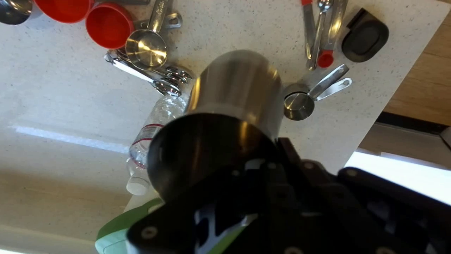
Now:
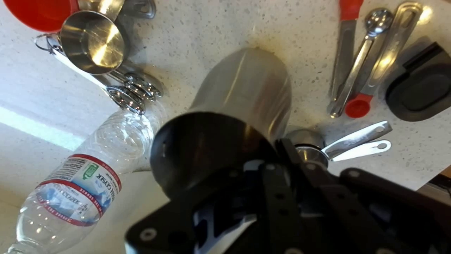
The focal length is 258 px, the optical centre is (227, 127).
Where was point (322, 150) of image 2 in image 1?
[308, 93]
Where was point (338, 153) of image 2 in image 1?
[319, 94]
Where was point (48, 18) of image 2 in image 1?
[113, 39]
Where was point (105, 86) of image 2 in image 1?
[152, 80]
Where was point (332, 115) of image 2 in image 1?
[310, 69]
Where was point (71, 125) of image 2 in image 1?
[126, 116]
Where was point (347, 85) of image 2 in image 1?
[315, 46]
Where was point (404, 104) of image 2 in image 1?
[354, 51]
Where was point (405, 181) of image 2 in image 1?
[371, 107]
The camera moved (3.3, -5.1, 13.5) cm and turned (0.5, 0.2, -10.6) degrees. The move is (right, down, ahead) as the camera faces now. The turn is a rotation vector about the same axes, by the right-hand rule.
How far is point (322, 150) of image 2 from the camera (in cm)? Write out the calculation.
In image 1: (308, 93)
Lens distortion: small
With the camera's turn undone = (308, 93) rotated by (-0.5, -0.2, 10.6) degrees = (312, 111)
Disparity in y = 111 - 150 = -39 px
Pixels from centre = 111 - 127 = -16 px
Depth = (focal length · move down - pixels from centre · move ahead) / disparity = (258 · (-5.1) - (-16) · 13.5) / (-39) = (-1315.8 - (-216)) / (-39) = -1099.8 / (-39) = 28.2 cm
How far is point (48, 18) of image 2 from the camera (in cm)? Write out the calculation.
In image 1: (113, 39)
Lens distortion: small
With the camera's turn undone = (113, 39) rotated by (-0.5, -0.2, 10.6) degrees = (130, 22)
Disparity in x = 130 - 48 = 82 px
Pixels from centre = 130 - 227 = -97 px
Depth = (focal length · move right - pixels from centre · move ahead) / disparity = (258 · 3.3 - (-97) · 13.5) / 82 = (851.4 - (-1309.5)) / 82 = 2160.9 / 82 = 26.4 cm
